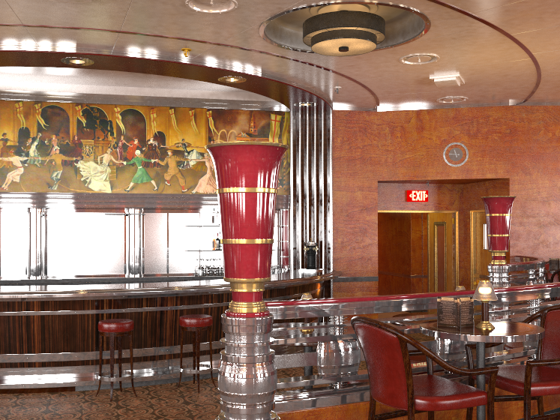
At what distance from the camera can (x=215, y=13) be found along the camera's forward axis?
19.7 ft

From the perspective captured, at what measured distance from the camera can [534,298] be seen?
440 cm

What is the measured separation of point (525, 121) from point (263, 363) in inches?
334

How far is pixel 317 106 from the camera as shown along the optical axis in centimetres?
1018

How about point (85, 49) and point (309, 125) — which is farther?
point (309, 125)

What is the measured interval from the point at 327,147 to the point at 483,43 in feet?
12.2

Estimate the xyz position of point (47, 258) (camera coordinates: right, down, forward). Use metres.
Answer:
(-3.46, 0.72, 9.82)

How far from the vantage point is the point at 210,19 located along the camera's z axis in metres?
6.19

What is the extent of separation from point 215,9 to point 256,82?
8.44 ft

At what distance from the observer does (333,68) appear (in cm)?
809

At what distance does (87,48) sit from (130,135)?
9.60 ft

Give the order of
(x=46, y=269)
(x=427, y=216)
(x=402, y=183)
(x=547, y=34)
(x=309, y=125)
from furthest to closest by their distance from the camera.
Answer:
(x=427, y=216) → (x=402, y=183) → (x=309, y=125) → (x=46, y=269) → (x=547, y=34)

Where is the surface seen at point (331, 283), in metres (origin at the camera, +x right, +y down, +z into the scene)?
(0.81, 1.14, 10.36)

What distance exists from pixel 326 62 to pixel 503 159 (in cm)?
388

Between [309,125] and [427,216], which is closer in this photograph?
[309,125]

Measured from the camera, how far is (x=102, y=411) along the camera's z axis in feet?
19.7

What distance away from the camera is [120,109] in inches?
392

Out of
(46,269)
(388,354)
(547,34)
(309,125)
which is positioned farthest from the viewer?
(309,125)

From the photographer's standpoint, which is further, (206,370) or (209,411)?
(206,370)

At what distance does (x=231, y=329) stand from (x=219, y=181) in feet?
2.19

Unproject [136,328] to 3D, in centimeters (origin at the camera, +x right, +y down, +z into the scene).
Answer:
(-155, 128, 712)

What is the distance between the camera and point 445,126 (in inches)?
411

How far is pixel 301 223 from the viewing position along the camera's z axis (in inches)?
411
